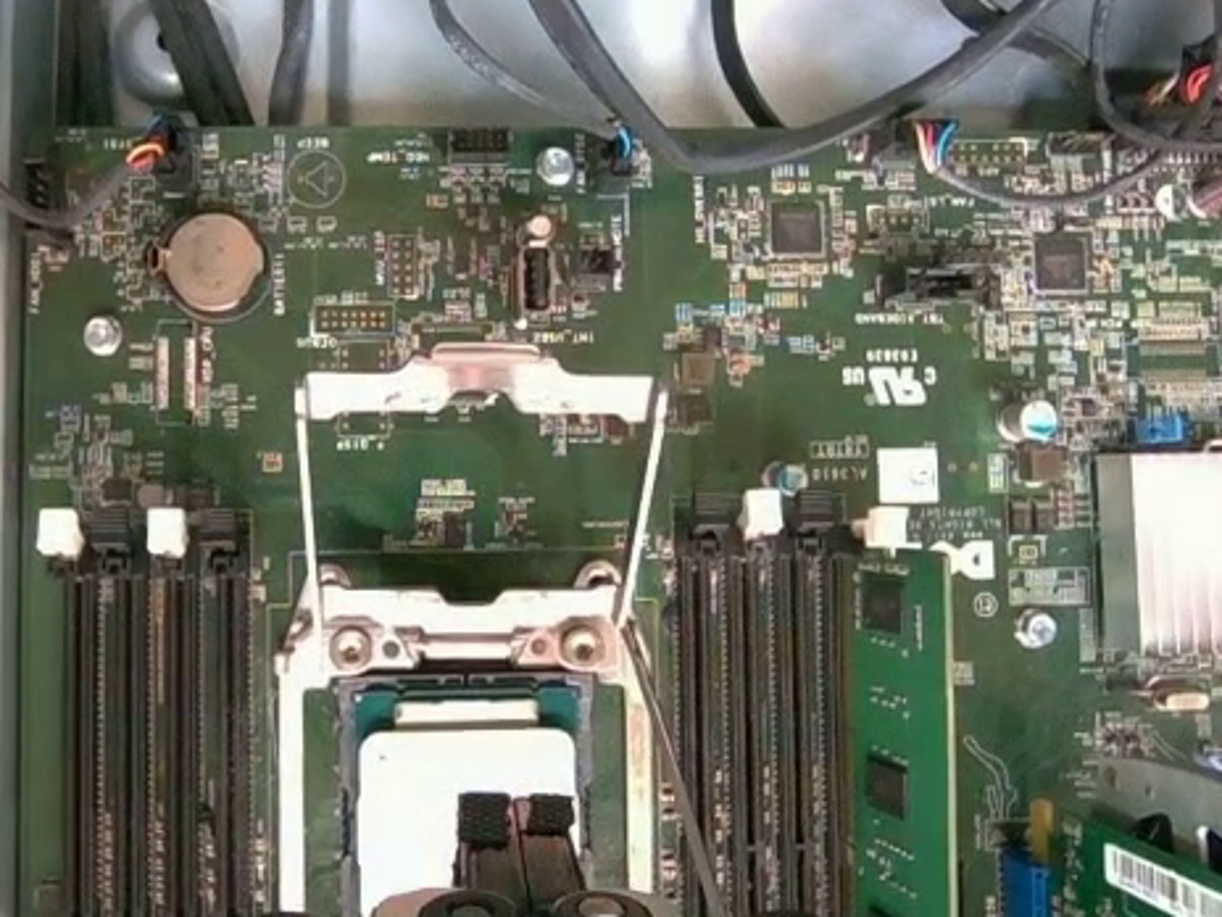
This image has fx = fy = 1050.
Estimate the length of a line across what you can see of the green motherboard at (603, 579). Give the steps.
Actual size ≈ 22.7 cm
Edges: (24, 563), (1111, 594)
Size in pixels = √((1111 - 24)² + (594 - 563)²) = 1087 px
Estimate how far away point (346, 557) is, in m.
0.215
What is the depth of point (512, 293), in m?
0.219
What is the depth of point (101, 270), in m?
0.216
